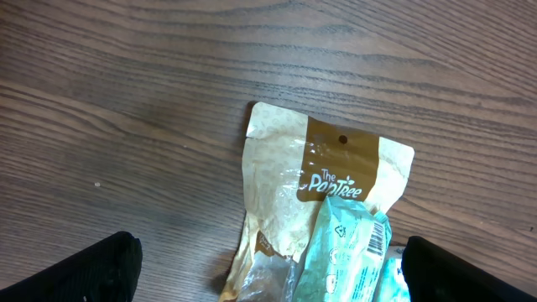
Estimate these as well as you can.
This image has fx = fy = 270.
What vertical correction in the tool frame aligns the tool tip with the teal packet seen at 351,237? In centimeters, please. 7.3 cm down
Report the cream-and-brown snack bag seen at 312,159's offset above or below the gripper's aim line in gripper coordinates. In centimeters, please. 2.1 cm down
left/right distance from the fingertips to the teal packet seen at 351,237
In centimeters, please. 6.1 cm to the right
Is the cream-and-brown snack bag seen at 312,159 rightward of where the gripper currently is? yes
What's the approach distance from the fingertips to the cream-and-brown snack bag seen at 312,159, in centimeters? 10.7 cm
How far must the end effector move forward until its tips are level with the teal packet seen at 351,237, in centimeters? 8.2 cm
